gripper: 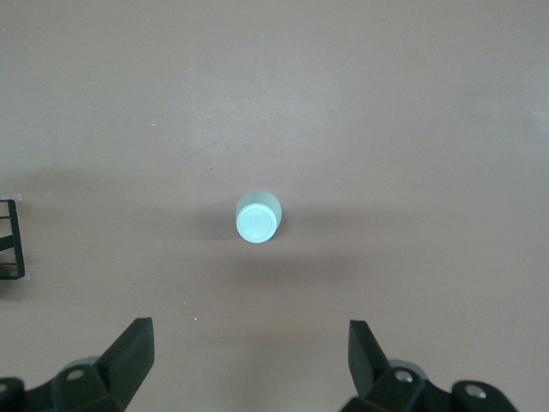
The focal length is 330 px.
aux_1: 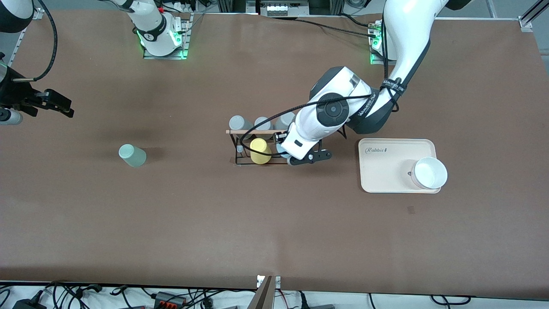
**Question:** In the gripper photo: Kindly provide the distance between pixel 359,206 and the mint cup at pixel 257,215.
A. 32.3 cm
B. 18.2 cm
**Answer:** B.

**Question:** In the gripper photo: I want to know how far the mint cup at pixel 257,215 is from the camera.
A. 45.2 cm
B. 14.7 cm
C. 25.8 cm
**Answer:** A.

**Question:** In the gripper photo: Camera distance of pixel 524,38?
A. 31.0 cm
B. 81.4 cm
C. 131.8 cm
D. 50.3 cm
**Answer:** D.

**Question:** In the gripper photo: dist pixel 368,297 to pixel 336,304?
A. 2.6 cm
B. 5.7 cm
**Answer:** B.

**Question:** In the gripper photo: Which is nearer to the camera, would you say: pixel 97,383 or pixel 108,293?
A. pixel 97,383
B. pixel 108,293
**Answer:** A.

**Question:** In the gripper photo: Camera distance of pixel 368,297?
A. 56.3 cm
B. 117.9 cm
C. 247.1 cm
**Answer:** A.

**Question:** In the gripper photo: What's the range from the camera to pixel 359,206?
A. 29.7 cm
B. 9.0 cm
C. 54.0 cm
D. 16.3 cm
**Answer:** C.

